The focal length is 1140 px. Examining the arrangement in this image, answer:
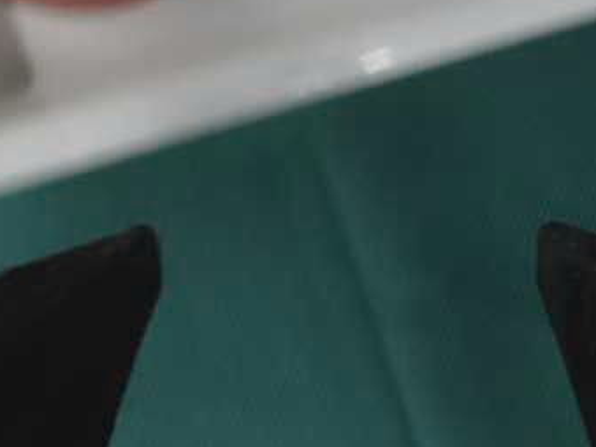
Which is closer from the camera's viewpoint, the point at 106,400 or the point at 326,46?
the point at 106,400

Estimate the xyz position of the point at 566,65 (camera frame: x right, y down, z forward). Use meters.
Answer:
(0.061, -0.036, 0.256)

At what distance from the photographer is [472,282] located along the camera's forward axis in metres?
0.25

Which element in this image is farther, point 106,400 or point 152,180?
point 152,180

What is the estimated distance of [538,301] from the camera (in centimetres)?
24.8

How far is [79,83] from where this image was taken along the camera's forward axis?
24.2 centimetres

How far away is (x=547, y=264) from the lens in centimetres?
15.3

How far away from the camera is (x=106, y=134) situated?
20.1 centimetres

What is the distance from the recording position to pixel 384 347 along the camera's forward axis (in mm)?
244

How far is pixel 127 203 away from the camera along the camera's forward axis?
0.796 ft

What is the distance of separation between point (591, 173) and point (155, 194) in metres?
0.10

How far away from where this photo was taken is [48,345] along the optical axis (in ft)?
0.38

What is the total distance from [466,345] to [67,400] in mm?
132

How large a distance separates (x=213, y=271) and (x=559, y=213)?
78mm

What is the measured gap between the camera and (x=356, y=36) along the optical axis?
20.8 cm

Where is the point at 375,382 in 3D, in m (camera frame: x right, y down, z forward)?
(0.016, 0.034, 0.243)

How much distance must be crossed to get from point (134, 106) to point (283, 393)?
0.07 metres

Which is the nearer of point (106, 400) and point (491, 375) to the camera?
point (106, 400)

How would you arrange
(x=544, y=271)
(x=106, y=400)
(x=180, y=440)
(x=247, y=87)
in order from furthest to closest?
(x=180, y=440), (x=247, y=87), (x=544, y=271), (x=106, y=400)

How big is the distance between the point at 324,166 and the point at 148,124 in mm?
55

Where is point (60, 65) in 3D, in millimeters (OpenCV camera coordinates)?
(-50, -33, 242)

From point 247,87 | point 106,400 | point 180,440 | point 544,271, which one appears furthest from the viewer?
point 180,440

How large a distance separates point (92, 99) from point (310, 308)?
69mm
